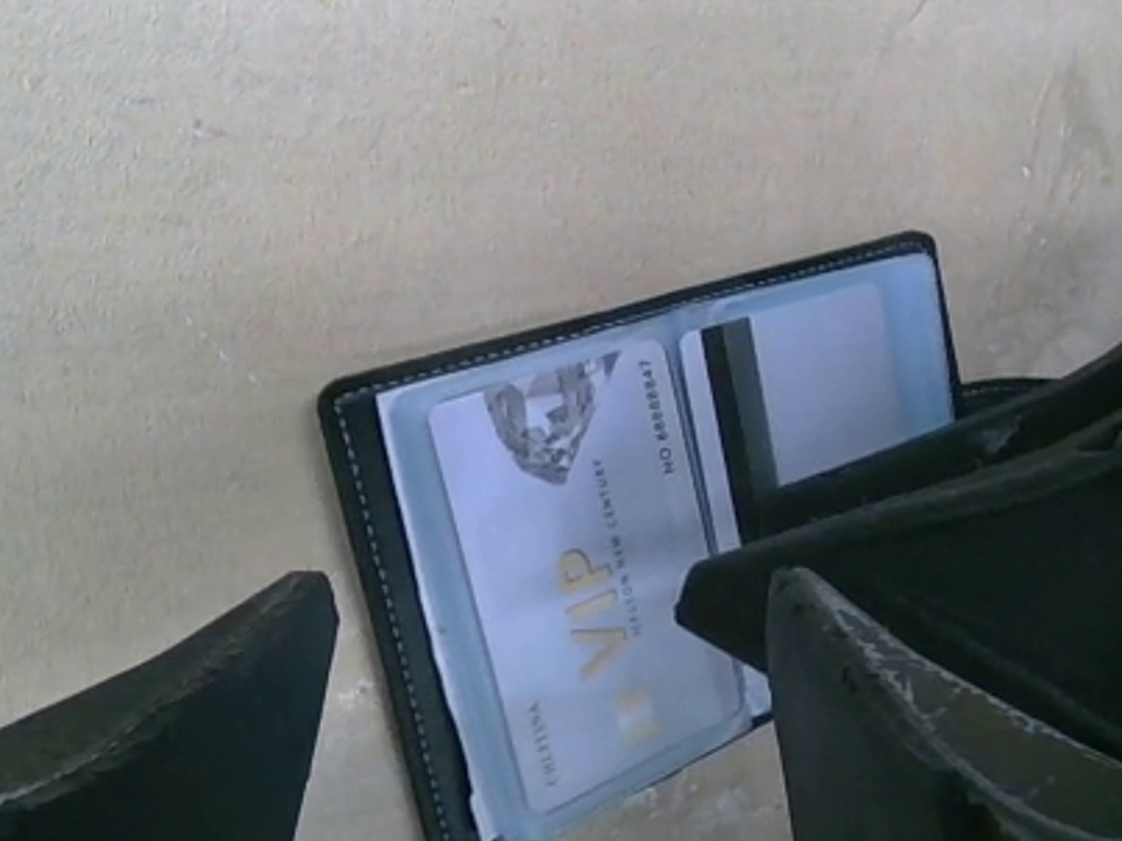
the white VIP credit card seen at [566, 466] → the card holder seen at [354, 424] length: 43 mm
the white VIP credit card seen at [566, 466] depth value: 217 mm
the white VIP credit card seen at [566, 466] estimated length: 86 mm
